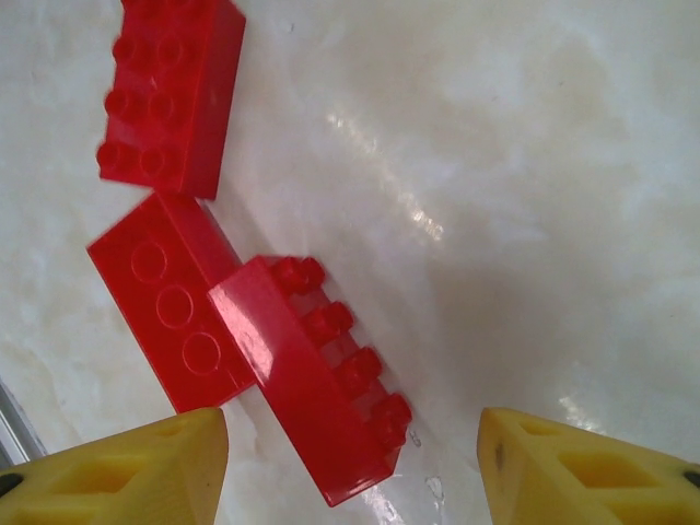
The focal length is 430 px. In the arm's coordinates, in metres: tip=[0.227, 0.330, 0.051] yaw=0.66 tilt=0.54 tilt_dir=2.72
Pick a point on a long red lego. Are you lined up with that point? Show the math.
Long red lego: at (334, 409)
Spot straight below the gripper: (367, 410)
Error right in the picture ≈ -0.008 m
Error up in the picture ≈ 0.001 m
Picture right, in the arm's axes = (cos(yaw), sin(yaw)) = (cos(0.66), sin(0.66)) = (0.790, 0.613)
Picture up, in the arm's axes = (-sin(yaw), cos(yaw)) = (-0.613, 0.790)
Move = error right × picture right + error up × picture up = -0.008 × (0.790, 0.613) + 0.001 × (-0.613, 0.790) = (-0.007, -0.004) m
New position = tip + move = (0.227, 0.330) + (-0.007, -0.004) = (0.220, 0.326) m
Length of the move = √((-0.007)² + (-0.004)²) = 0.008 m
Lined up (within 0.02 m)? 0.008 < 0.02, so yes
